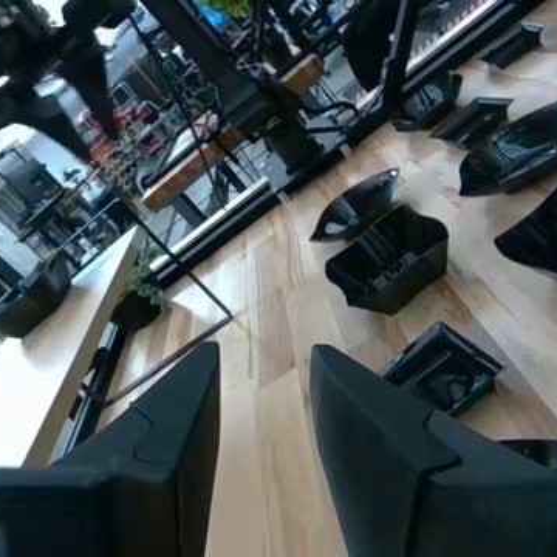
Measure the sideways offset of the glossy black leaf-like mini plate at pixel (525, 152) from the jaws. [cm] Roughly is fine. right: 24
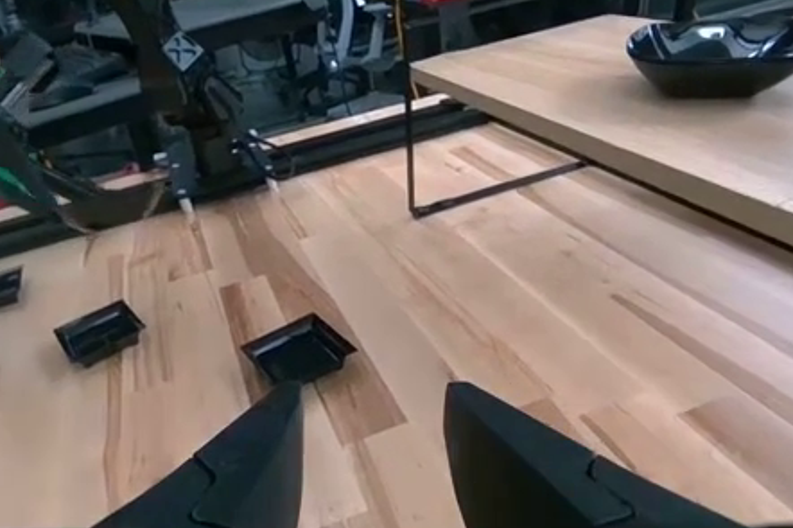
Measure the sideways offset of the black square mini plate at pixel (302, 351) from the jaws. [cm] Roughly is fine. left: 3
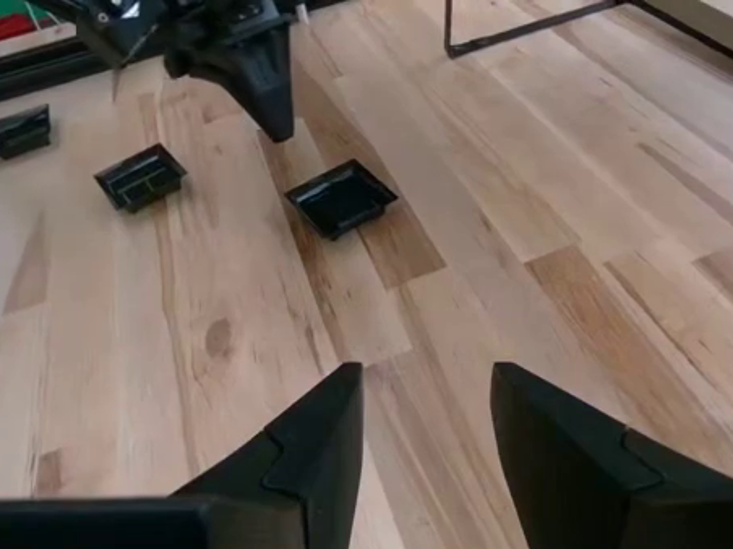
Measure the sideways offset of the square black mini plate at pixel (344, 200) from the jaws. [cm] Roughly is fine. left: 4
